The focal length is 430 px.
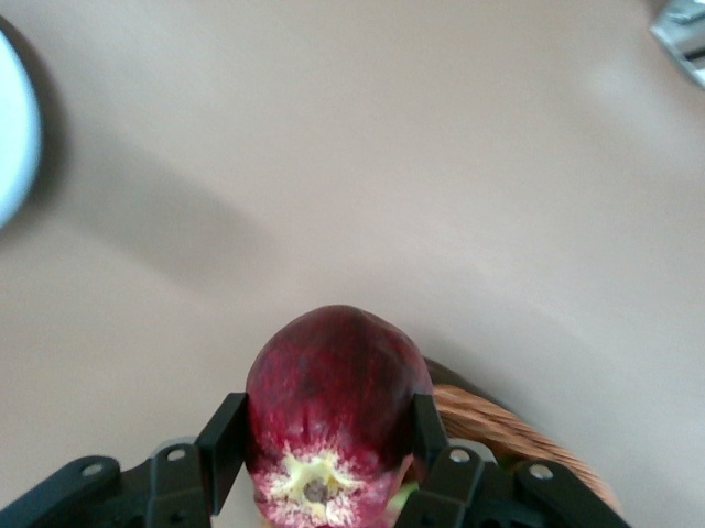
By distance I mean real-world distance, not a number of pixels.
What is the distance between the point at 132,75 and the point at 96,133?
0.171 feet

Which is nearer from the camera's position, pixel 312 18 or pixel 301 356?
pixel 301 356

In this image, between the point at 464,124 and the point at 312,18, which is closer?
the point at 312,18

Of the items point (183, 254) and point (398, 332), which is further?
point (183, 254)

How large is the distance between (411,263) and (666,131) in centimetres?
26.2

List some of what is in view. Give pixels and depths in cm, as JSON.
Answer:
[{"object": "apple", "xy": [331, 385], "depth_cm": 13.5}]

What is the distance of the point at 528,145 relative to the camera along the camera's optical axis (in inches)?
14.57

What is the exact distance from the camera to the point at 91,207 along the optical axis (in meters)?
0.333

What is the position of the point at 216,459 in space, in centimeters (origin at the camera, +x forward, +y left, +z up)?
(12.1, 4.0, -5.4)

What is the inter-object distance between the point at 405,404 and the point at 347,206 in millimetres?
238

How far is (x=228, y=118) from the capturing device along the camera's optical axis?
0.333 m

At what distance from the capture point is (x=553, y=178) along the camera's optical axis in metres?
0.379

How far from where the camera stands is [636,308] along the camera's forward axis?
418 mm

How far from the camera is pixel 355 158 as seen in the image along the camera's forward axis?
35.3 centimetres

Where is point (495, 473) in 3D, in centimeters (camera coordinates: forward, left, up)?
(11.4, -3.7, -5.5)

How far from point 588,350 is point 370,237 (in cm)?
24.9

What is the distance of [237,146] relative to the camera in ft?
1.111

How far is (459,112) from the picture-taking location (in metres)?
0.356
